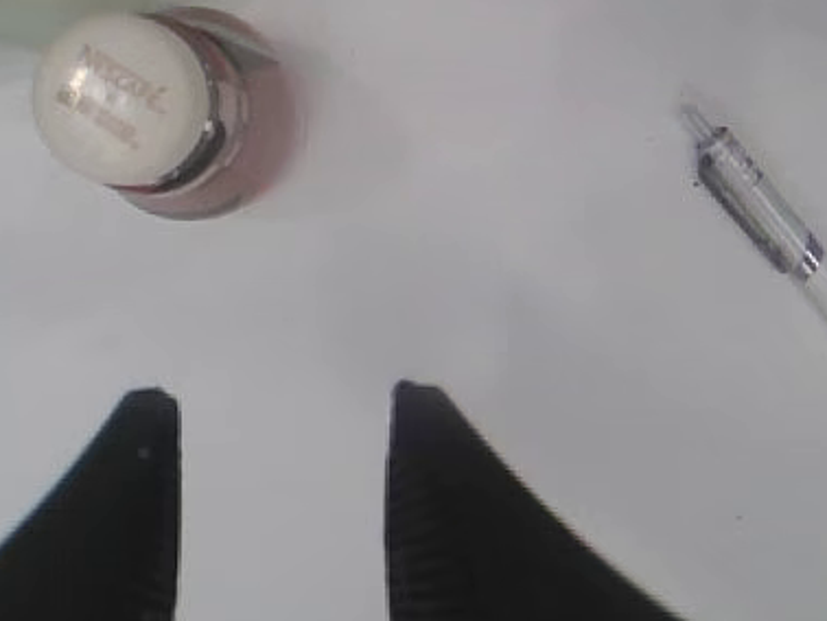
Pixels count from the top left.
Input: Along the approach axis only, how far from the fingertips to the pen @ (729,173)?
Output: ~8.6 inches
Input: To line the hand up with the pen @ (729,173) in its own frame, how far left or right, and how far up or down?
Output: 5.6 inches to the right, 1.8 inches down
